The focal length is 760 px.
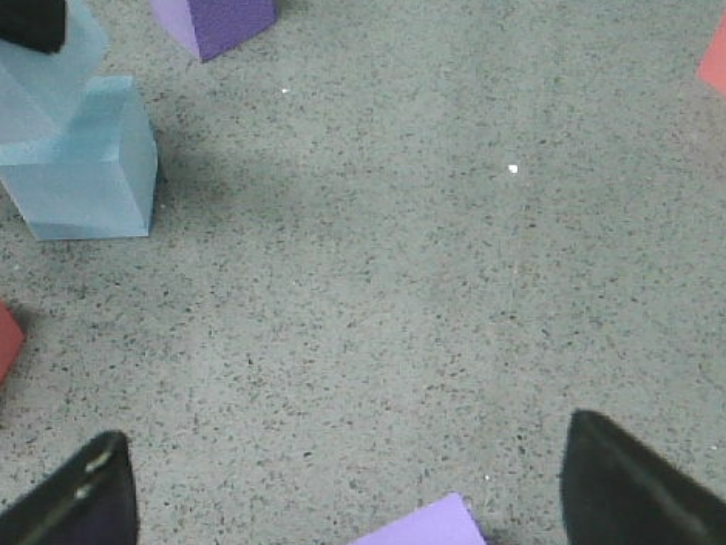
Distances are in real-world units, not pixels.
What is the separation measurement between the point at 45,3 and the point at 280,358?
182mm

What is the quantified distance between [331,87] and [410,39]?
68 millimetres

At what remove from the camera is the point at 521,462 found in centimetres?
33.6

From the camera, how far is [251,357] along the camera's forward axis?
0.37 metres

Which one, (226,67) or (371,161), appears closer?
(371,161)

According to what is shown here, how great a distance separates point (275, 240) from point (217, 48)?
0.16 meters

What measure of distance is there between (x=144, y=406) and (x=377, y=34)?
29.0 centimetres

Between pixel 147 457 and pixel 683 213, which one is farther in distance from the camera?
pixel 683 213

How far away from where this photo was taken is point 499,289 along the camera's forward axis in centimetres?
38.9

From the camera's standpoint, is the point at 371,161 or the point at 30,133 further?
the point at 371,161

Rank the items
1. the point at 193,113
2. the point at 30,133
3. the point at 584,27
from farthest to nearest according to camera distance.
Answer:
the point at 584,27 > the point at 193,113 > the point at 30,133

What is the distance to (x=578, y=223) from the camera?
41.4cm

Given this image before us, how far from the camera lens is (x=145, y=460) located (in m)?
0.34

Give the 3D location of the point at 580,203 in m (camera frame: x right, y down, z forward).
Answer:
(0.119, -0.038, 0.422)

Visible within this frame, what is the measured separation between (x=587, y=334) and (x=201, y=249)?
202 millimetres

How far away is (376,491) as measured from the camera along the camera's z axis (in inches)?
12.94

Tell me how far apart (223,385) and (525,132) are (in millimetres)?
232

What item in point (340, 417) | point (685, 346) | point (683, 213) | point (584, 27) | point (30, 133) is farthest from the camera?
point (584, 27)

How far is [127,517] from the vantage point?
10.6 cm

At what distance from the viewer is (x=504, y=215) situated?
0.42 m

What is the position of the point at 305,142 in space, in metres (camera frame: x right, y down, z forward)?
(-0.034, -0.077, 0.448)

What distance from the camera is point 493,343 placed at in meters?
0.37

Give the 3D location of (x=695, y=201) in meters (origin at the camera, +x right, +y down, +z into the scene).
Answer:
(0.181, -0.039, 0.422)
